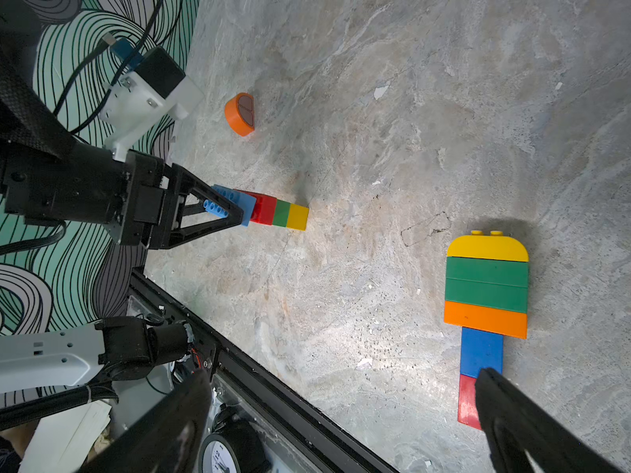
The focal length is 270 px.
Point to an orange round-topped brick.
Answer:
(239,114)

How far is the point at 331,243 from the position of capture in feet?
1.19

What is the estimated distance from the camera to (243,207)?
296 millimetres

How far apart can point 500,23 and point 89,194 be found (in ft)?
1.32

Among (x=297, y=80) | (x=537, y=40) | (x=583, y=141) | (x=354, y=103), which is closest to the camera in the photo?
(x=583, y=141)

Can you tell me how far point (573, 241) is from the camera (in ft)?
0.69

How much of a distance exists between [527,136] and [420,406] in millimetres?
273

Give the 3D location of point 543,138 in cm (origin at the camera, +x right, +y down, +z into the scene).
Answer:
(21.2, -8.5, 22.8)

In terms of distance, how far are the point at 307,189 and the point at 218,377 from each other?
0.34 metres

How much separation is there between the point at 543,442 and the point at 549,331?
213 millimetres

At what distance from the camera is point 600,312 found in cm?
19.5

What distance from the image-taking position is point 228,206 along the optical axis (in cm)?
27.4

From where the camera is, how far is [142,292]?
2.230 feet

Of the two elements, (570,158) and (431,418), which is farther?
(431,418)

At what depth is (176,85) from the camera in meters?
0.24

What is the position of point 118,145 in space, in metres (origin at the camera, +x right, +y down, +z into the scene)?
(-0.155, -0.068, 0.225)

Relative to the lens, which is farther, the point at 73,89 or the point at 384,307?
the point at 73,89

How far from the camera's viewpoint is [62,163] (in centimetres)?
19.7
